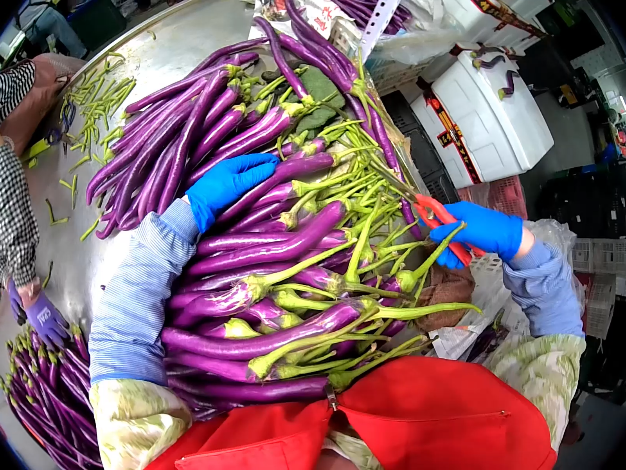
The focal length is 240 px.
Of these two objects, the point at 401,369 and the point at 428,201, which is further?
the point at 428,201

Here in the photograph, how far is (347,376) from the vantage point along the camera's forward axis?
0.227 meters

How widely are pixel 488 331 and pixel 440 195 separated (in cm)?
58.0

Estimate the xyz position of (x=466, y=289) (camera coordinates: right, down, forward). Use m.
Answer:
(0.298, 0.105, 0.390)

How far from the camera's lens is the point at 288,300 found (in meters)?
0.248

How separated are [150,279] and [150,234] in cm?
5.1

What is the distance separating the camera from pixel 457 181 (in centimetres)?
90.9

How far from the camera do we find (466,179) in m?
0.839

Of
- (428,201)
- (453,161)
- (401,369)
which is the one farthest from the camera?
(453,161)

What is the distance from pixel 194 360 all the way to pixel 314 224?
0.720ft

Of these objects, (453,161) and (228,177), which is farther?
(453,161)

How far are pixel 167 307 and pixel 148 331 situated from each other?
5.8cm

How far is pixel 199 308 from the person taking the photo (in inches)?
8.49

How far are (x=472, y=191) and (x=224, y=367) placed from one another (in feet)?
4.283

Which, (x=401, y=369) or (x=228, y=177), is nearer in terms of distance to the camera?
(x=401, y=369)

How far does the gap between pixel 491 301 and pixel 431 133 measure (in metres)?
0.806

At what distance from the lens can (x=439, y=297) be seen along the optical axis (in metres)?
0.401

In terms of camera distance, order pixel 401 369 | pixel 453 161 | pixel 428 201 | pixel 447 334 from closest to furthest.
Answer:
pixel 401 369, pixel 428 201, pixel 447 334, pixel 453 161

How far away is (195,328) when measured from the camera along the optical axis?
0.824 feet

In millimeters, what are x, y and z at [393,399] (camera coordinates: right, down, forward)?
(79, 160, 185)

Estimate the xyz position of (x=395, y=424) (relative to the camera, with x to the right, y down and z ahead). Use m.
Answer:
(0.057, 0.129, 0.119)

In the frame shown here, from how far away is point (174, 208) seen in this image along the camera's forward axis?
9.93 inches

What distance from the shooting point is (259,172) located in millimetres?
303
